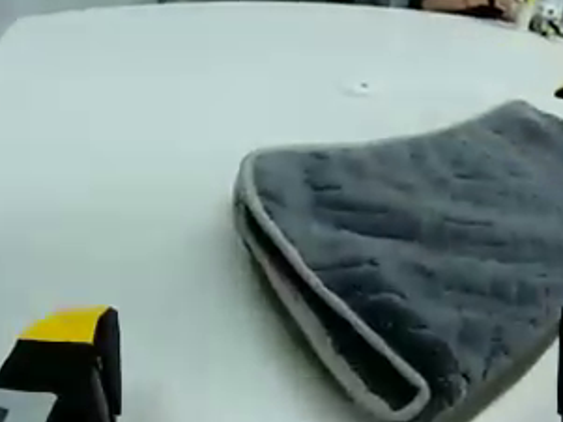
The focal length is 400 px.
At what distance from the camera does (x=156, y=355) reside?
0.165 metres

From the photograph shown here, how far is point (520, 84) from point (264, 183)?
588 mm

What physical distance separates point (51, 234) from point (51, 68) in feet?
1.099

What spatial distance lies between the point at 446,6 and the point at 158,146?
1559 mm

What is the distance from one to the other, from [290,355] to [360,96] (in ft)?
1.101

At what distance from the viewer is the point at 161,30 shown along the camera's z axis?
60.9 centimetres

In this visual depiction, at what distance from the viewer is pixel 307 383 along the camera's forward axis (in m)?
0.161

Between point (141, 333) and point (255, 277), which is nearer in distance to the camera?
point (141, 333)

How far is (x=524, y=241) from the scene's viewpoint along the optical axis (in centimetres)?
19.3

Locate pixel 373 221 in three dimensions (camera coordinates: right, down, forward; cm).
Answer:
(4.7, 0.6, 20.2)

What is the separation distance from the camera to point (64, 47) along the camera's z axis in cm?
50.5

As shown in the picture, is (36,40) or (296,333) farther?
(36,40)

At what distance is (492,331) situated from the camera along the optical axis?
0.491 ft

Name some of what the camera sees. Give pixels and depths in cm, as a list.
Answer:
- white desk (105,159): 28.3 cm
- gray towel (451,234): 19.6 cm

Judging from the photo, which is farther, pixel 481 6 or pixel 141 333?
pixel 481 6

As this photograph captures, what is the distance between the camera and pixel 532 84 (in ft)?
1.904

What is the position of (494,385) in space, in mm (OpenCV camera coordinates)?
(96, 88, 156)

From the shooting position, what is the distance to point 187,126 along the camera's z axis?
0.338m
